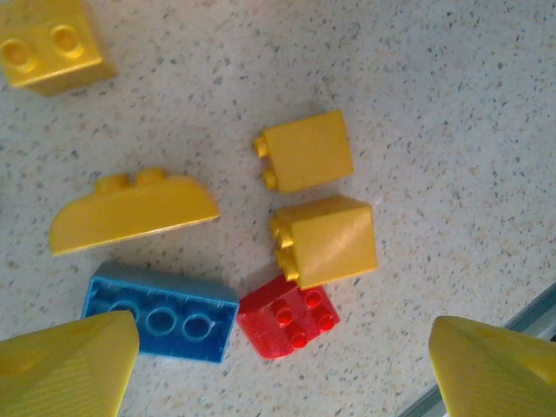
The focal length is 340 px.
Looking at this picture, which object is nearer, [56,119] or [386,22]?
[56,119]

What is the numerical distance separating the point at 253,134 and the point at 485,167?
0.142 metres

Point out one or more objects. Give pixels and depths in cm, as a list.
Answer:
- blue brick (161, 313): 15.1 cm
- red brick (288, 318): 16.2 cm

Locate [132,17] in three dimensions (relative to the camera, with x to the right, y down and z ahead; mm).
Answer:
(-62, -82, 144)

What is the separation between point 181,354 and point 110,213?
0.235 feet

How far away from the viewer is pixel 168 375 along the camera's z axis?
177 millimetres

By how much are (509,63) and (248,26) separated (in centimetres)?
15.2

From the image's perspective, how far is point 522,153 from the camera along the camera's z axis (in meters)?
0.207

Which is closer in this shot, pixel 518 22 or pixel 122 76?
pixel 122 76

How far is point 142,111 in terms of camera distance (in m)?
0.151

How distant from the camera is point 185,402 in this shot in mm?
182

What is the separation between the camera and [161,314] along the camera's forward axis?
0.497 feet

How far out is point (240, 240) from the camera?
6.82 inches

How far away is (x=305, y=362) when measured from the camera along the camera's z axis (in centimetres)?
19.6

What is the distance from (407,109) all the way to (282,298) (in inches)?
4.75

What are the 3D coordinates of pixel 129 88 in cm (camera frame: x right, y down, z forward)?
(-6.6, -5.3, 14.8)

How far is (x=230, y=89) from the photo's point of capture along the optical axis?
15.9cm

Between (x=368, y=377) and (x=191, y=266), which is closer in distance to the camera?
(x=191, y=266)
